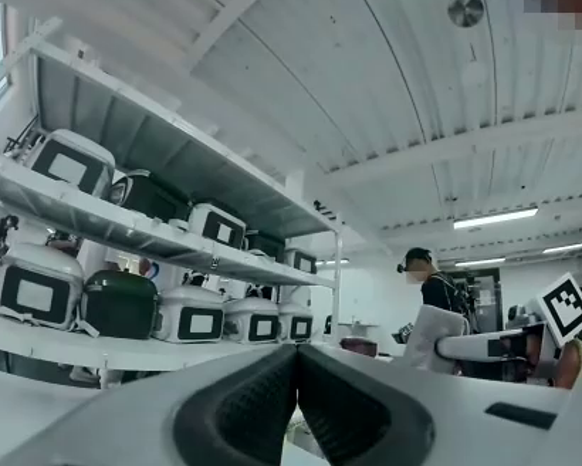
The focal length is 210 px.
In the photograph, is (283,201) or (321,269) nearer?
(283,201)

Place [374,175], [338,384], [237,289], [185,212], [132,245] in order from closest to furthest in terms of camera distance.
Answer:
[338,384], [185,212], [132,245], [374,175], [237,289]

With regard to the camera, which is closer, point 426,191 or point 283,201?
point 283,201

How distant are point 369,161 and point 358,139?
0.337 metres

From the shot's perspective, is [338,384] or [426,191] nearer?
[338,384]

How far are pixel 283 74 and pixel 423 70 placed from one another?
111.0 centimetres

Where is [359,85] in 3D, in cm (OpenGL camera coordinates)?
(56.2, 121.7, -152.2)

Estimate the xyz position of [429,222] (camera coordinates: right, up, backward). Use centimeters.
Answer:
(255.8, 21.0, -353.9)

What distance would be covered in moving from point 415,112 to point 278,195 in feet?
5.113

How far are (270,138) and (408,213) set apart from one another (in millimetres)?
2649

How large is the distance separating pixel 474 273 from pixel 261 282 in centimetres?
567.6

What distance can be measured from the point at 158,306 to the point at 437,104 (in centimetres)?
246.3

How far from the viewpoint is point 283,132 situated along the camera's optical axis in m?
2.149

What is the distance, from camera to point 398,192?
2860 mm

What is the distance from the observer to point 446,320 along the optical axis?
0.220 metres

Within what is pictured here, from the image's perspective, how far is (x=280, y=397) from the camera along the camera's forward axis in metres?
0.087

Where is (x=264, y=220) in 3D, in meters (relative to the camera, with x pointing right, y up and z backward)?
(-0.199, 0.092, -1.607)

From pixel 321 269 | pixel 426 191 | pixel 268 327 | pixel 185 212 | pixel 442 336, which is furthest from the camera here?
pixel 321 269

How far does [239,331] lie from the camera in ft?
3.420

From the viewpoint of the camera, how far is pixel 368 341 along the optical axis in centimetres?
191.4

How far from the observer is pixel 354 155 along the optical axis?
7.717ft

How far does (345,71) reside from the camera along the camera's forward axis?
1.422m

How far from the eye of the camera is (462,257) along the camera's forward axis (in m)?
4.107
